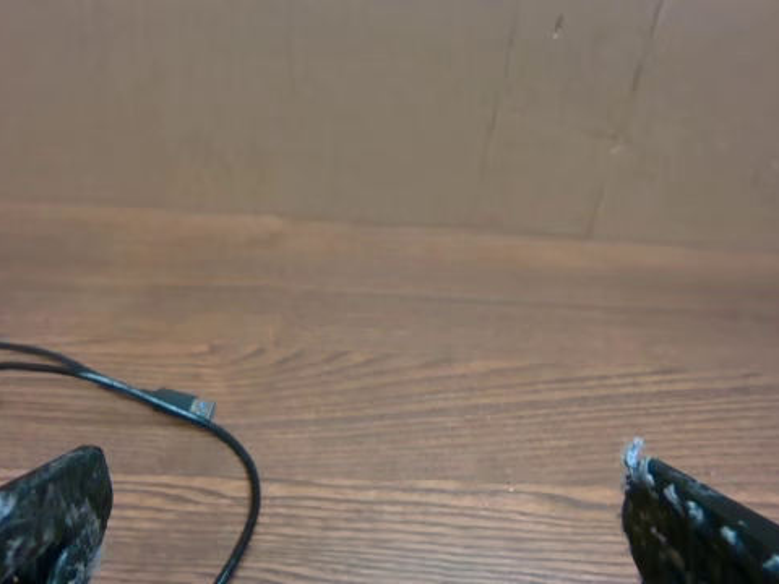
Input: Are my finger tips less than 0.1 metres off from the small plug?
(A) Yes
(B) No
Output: B
